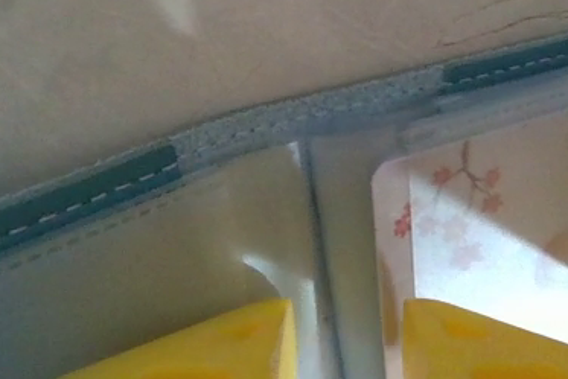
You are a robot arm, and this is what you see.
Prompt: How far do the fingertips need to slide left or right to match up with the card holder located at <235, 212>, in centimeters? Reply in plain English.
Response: It comes to 1.6 centimeters to the left.

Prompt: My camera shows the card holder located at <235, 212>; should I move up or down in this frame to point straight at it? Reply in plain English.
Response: Up, toward the card holder located at <235, 212>.

